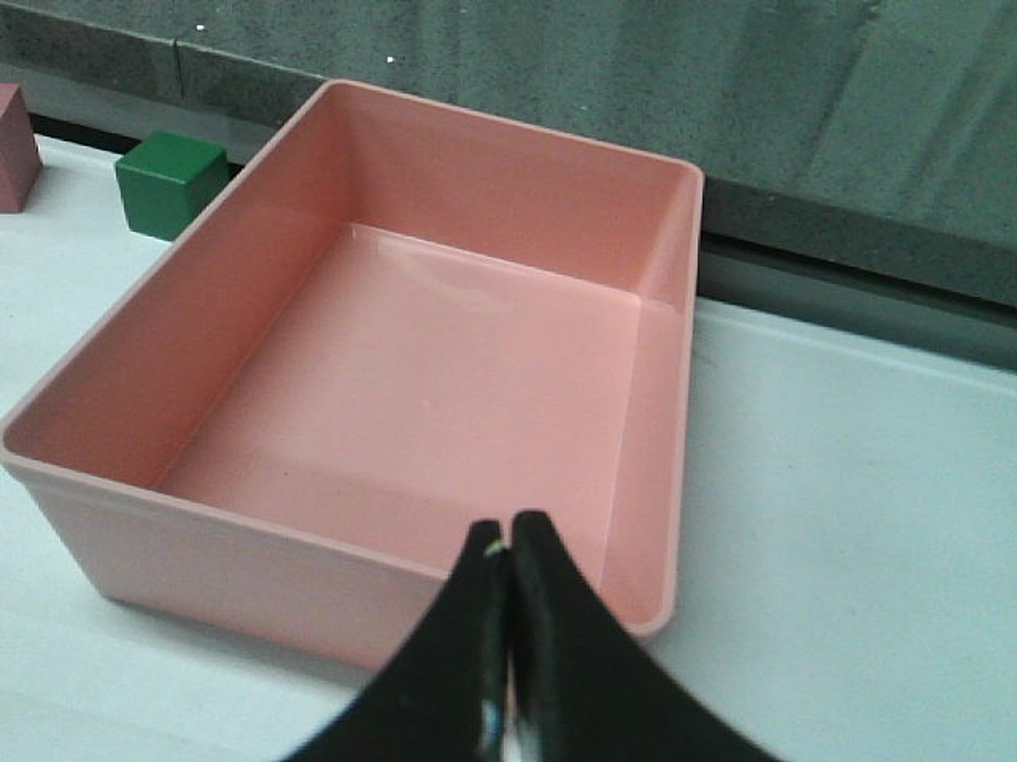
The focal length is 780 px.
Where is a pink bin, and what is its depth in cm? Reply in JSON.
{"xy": [418, 332], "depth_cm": 48.2}
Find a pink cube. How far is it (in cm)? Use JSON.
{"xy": [26, 159], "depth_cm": 52.1}
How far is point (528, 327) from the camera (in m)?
0.502
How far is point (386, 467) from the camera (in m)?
0.405
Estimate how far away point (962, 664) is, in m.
0.378
